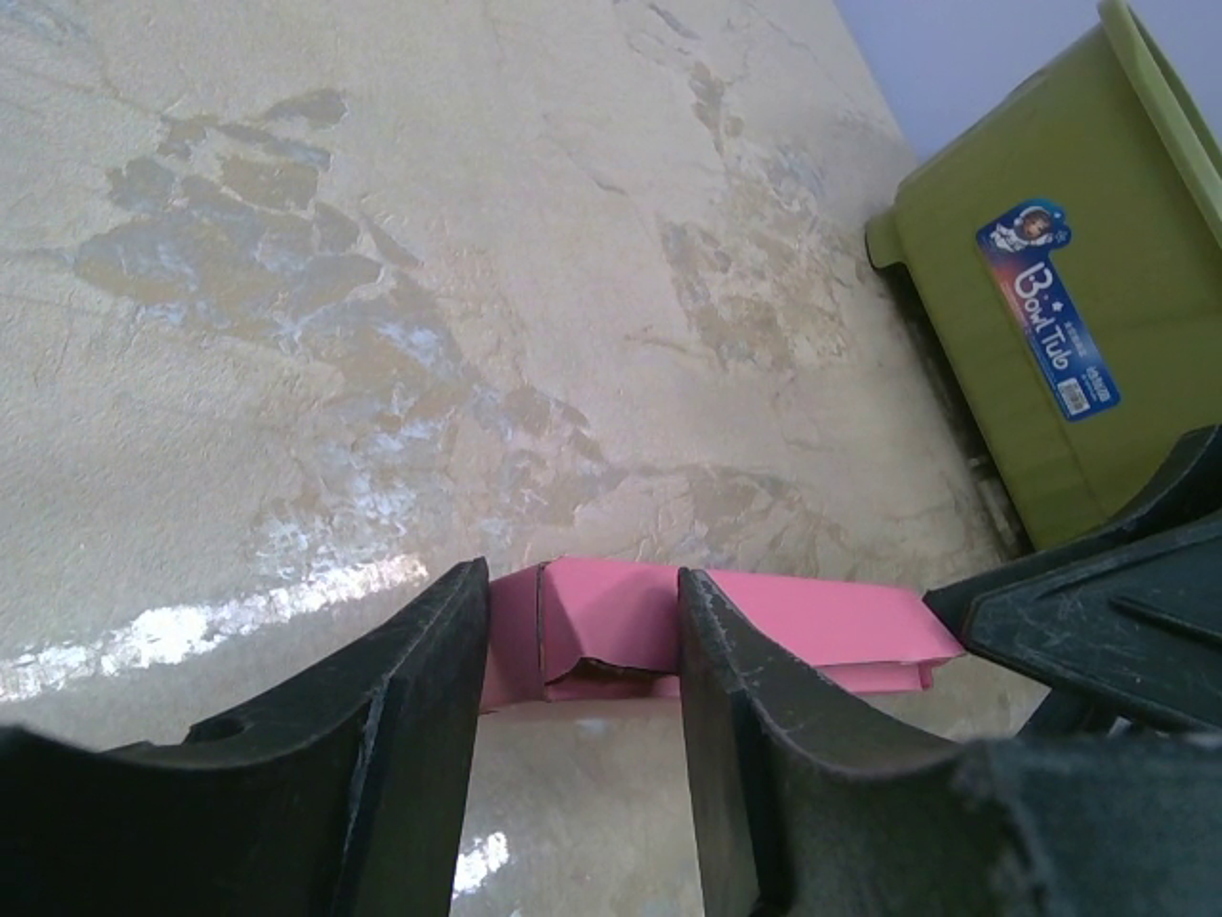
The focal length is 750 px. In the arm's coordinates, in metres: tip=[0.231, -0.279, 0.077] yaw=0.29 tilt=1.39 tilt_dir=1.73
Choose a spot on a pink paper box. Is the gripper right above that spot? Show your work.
Pink paper box: at (583, 629)
Going straight down, the gripper lands at: (582, 587)
Error right in the image ≈ -0.006 m
Error up in the image ≈ -0.012 m
Image right, in the arm's axes = (cos(yaw), sin(yaw)) = (cos(0.29), sin(0.29)) = (0.958, 0.286)
Image up, in the arm's axes = (-sin(yaw), cos(yaw)) = (-0.286, 0.958)
Move = error right × image right + error up × image up = -0.006 × (0.958, 0.286) + (-0.012) × (-0.286, 0.958) = (-0.002, -0.013) m
Goal = tip + move = (0.231, -0.279) + (-0.002, -0.013) = (0.229, -0.292) m
Length of the move = √((-0.002)² + (-0.013)²) = 0.013 m
Lined up (within 0.02 m)? 0.013 < 0.02, so yes
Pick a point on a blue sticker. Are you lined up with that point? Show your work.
Blue sticker: at (1020, 239)
Going straight down, the gripper lands at: (582, 587)
Error right in the image ≈ 0.275 m
Error up in the image ≈ 0.254 m
Image right, in the arm's axes = (cos(yaw), sin(yaw)) = (cos(0.29), sin(0.29)) = (0.958, 0.286)
Image up, in the arm's axes = (-sin(yaw), cos(yaw)) = (-0.286, 0.958)
Move = error right × image right + error up × image up = 0.275 × (0.958, 0.286) + 0.254 × (-0.286, 0.958) = (0.191, 0.322) m
Goal = tip + move = (0.231, -0.279) + (0.191, 0.322) = (0.422, 0.043) m
Length of the move = √(0.191² + 0.322²) = 0.374 m
Lined up (within 0.02 m)? 0.374 ≥ 0.02, so no
